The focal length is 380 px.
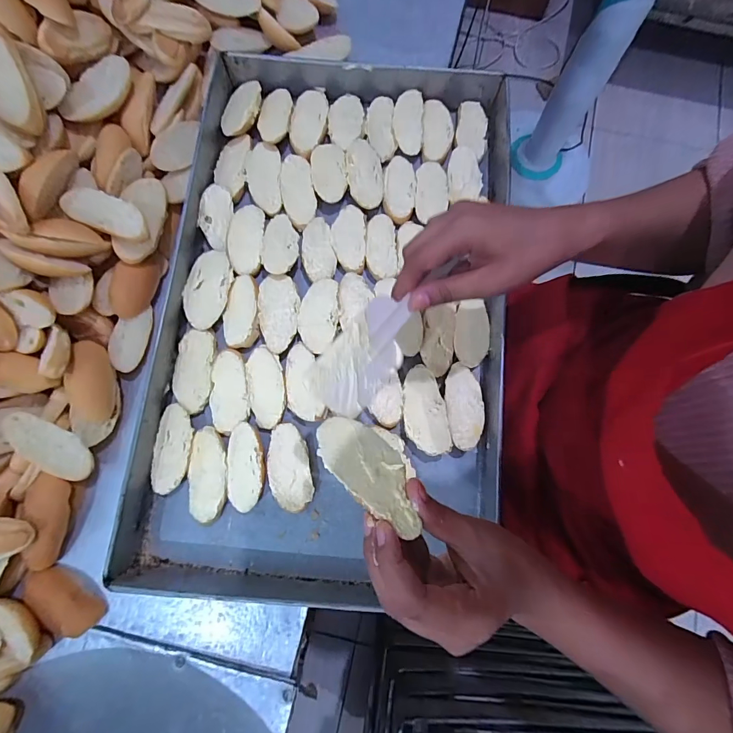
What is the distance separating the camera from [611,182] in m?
1.325

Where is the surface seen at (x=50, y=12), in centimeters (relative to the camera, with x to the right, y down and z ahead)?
(-35.0, -39.3, 42.6)

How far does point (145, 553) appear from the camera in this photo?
1.306ft

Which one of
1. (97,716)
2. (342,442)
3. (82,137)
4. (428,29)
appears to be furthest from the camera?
(428,29)

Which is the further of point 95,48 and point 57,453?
point 95,48

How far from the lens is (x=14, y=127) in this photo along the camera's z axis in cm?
39.4

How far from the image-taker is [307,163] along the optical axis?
19.24 inches

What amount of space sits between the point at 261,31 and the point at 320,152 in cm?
21.8

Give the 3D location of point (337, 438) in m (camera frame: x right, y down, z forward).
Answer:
(-0.020, 0.048, 0.256)

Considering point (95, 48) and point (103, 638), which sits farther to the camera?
point (95, 48)

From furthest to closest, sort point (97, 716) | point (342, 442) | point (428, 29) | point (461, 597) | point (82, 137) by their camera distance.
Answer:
point (428, 29)
point (82, 137)
point (97, 716)
point (342, 442)
point (461, 597)

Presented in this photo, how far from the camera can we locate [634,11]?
0.733m

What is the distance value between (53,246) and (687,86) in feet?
5.760

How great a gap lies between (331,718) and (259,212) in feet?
3.584

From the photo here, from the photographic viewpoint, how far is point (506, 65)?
4.273 feet

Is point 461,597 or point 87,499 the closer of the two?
point 461,597

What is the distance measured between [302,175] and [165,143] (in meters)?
0.162

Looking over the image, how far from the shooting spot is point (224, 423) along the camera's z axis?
0.414 metres

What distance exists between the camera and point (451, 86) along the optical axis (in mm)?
494

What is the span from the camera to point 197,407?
0.419 m

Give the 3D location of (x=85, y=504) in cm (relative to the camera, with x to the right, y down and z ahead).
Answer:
(-30.1, 14.8, 41.1)

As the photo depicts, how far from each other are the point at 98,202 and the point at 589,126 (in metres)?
1.434

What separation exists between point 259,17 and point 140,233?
0.375 meters
